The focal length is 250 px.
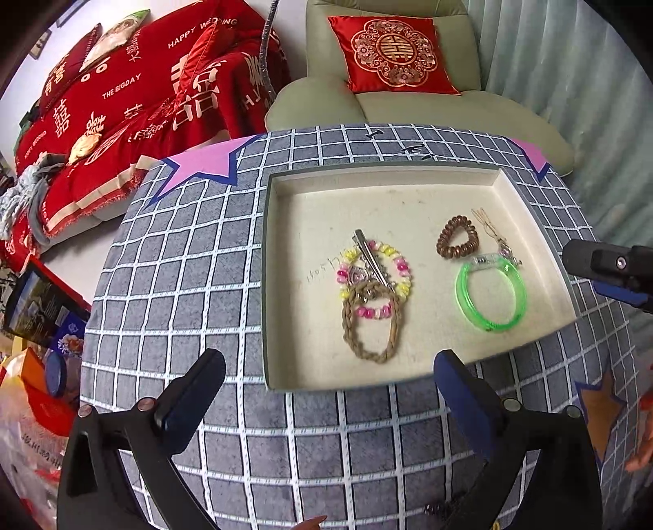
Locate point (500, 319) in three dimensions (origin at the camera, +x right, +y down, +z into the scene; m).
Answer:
(0.157, 0.037, 0.190)

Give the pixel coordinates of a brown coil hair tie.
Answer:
(457, 243)

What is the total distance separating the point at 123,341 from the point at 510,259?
417 mm

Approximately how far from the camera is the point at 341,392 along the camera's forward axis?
0.176 meters

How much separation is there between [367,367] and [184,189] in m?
0.326

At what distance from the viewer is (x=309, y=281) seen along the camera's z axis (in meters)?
0.217

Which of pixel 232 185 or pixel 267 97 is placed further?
pixel 267 97

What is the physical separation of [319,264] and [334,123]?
0.422 m

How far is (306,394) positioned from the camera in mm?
176

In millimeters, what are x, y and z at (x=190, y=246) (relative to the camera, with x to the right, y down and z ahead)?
(-155, -37, 250)

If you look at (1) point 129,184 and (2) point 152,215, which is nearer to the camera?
(2) point 152,215

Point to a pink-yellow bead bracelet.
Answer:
[374, 279]

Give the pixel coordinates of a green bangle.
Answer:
(490, 296)

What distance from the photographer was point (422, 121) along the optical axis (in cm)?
54.9

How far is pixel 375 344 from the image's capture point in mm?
189

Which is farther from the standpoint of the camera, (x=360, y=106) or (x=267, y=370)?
(x=360, y=106)

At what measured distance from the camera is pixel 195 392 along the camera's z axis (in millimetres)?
77

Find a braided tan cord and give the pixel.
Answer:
(374, 330)

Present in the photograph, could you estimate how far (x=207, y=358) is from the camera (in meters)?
0.093

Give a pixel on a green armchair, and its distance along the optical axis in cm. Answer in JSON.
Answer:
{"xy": [408, 110], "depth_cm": 58.4}

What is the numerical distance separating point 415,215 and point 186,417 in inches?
10.05

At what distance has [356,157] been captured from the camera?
0.299 meters

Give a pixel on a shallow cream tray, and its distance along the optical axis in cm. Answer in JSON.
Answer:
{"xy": [286, 285], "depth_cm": 21.6}
